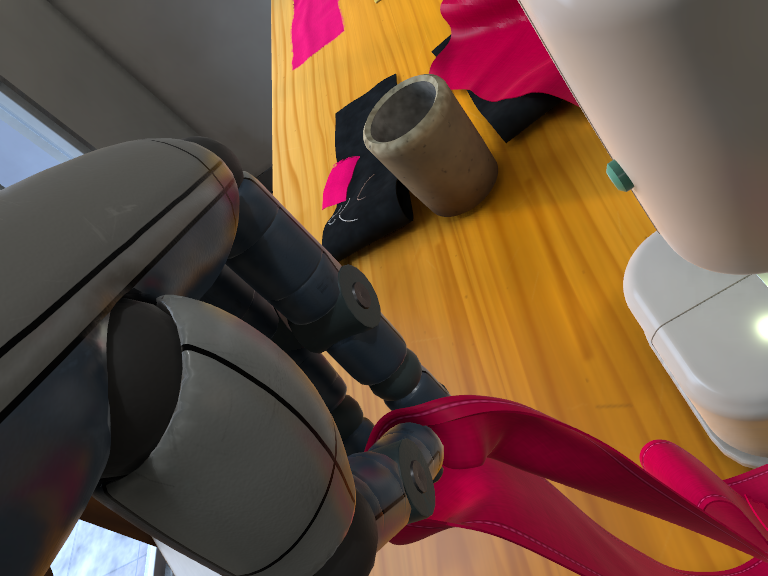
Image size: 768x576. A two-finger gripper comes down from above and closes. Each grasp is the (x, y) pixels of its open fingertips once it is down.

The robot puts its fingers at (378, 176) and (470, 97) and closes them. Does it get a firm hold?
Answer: Yes

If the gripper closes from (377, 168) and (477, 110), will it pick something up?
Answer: Yes

